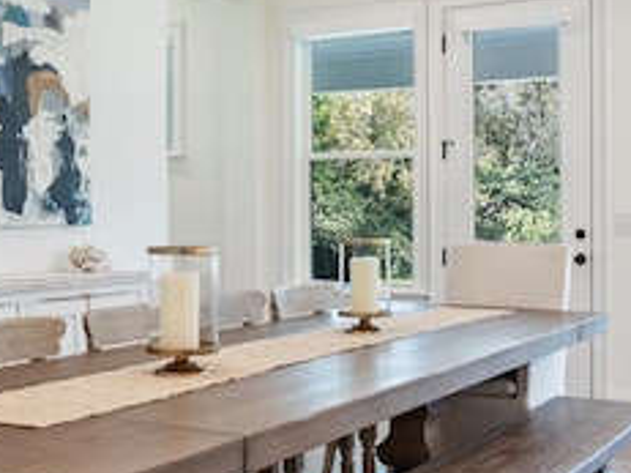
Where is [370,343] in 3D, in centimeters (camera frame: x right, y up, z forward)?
(16, -31, 285)

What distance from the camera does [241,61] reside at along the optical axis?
20.6ft

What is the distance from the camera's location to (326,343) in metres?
2.79

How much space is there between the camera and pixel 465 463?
2.76 metres

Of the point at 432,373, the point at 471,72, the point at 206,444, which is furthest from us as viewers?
the point at 471,72

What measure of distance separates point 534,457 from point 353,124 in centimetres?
358

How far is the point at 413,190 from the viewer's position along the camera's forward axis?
589 centimetres

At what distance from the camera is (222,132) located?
21.0 feet

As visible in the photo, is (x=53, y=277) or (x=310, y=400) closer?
(x=310, y=400)

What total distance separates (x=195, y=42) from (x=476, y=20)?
6.28ft

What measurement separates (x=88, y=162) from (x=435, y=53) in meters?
2.19

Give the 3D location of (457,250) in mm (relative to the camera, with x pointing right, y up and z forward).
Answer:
(618, -58, 4229)

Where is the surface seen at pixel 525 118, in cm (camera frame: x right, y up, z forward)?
(120, 67, 552)

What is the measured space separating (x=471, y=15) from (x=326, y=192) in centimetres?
144

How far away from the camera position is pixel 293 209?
625 cm

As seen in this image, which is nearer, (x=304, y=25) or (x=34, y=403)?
(x=34, y=403)

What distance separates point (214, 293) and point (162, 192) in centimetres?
309

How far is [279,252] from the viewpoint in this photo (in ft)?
20.6

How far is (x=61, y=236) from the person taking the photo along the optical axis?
4.64 meters

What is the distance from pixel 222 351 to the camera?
264 centimetres

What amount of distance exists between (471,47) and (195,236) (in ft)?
7.33

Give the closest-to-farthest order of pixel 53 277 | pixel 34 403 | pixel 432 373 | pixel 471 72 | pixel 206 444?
pixel 206 444
pixel 34 403
pixel 432 373
pixel 53 277
pixel 471 72

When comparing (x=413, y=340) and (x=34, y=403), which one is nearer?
(x=34, y=403)
